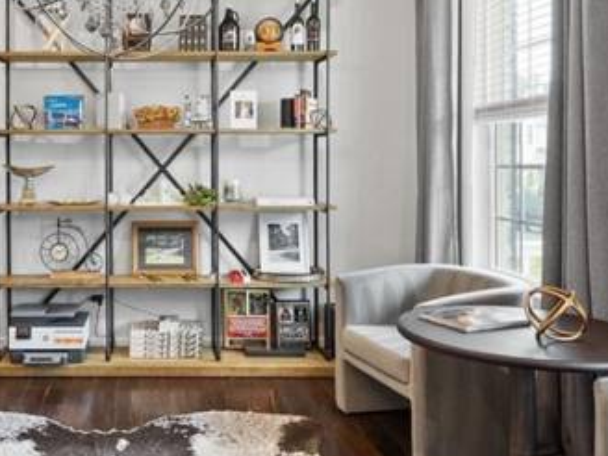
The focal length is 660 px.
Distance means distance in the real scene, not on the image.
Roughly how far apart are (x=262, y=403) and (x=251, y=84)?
1.99 meters

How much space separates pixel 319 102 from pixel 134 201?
4.54 feet

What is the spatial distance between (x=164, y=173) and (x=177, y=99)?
498 millimetres

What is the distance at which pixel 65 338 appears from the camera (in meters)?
3.85

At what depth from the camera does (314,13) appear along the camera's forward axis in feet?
14.1

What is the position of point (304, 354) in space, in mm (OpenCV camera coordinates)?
(-33, 764, 4309)

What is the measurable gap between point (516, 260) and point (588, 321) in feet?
4.27

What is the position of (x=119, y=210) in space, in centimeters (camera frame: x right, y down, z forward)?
(-114, -11, 396)

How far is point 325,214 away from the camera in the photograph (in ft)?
14.8

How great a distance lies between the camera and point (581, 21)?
2.77m

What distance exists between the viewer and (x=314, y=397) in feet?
12.6

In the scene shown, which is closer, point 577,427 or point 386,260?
point 577,427

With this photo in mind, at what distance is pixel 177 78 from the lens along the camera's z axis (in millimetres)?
4206

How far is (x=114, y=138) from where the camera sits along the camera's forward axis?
4.15 m

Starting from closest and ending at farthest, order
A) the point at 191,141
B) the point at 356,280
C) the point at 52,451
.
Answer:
1. the point at 52,451
2. the point at 356,280
3. the point at 191,141

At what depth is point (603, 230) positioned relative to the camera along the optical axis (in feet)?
8.97

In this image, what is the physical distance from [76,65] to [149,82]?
490mm

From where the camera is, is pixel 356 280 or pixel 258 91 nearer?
pixel 356 280

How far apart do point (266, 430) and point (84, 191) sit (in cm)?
192

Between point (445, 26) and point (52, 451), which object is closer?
point (52, 451)

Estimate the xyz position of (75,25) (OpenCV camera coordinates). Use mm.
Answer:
(-1540, -1373, 4149)

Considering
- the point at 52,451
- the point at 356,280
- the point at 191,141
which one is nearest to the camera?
the point at 52,451

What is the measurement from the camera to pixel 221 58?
4.00 meters
